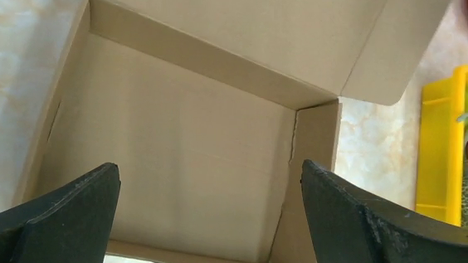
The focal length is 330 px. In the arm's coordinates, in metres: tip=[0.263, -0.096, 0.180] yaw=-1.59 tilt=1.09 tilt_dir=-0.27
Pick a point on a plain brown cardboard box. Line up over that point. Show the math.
Plain brown cardboard box: pixel (207, 138)
Spot straight below the gripper: (134, 176)
Gap right in the image ~ 0.072 m
Gap up in the image ~ 0.039 m
Image right, in the arm's axes = (cos(yaw), sin(yaw)) = (cos(-1.59), sin(-1.59)) = (-0.019, -1.000)
Image up, in the arm's axes = (-sin(yaw), cos(yaw)) = (1.000, -0.019)
Move = gap right * image right + gap up * image up = 0.072 * (-0.019, -1.000) + 0.039 * (1.000, -0.019) = (0.038, -0.073) m
Goal = tip + move = (0.263, -0.096) + (0.038, -0.073) = (0.301, -0.169) m
Length of the move = sqrt(0.038**2 + (-0.073)**2) = 0.082 m
Lined up to begin with (within 0.02 m)? 0.082 >= 0.02, so no
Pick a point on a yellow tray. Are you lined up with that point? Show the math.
Yellow tray: pixel (439, 183)
Spot straight below the gripper: (134, 176)
Gap right in the image ~ 0.405 m
Gap up in the image ~ -0.008 m
Image right, in the arm's axes = (cos(yaw), sin(yaw)) = (cos(-1.59), sin(-1.59)) = (-0.019, -1.000)
Image up, in the arm's axes = (-sin(yaw), cos(yaw)) = (1.000, -0.019)
Move = gap right * image right + gap up * image up = 0.405 * (-0.019, -1.000) + (-0.008) * (1.000, -0.019) = (-0.016, -0.405) m
Goal = tip + move = (0.263, -0.096) + (-0.016, -0.405) = (0.247, -0.501) m
Length of the move = sqrt((-0.016)**2 + (-0.405)**2) = 0.405 m
Lined up (within 0.02 m)? 0.405 >= 0.02, so no
